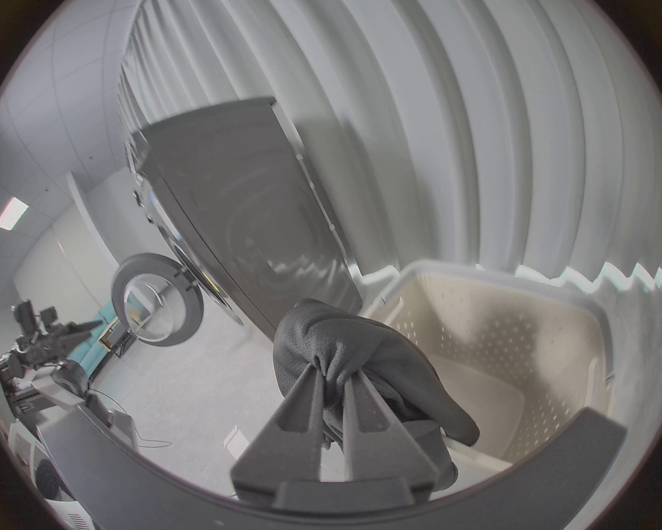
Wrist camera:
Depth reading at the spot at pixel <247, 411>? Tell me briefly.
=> Maybe 56.6 centimetres.
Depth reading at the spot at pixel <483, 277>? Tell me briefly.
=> Maybe 26.9 centimetres.
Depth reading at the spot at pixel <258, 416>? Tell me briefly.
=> Maybe 54.2 centimetres.
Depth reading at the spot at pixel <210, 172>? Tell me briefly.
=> Maybe 32.4 centimetres.
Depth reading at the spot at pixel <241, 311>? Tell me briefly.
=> Maybe 40.0 centimetres.
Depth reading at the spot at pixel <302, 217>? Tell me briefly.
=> Maybe 52.8 centimetres.
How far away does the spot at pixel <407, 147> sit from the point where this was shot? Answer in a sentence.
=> It's roughly 53.1 centimetres from the lens.
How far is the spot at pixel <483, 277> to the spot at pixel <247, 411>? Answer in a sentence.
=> It comes to 87.0 centimetres.
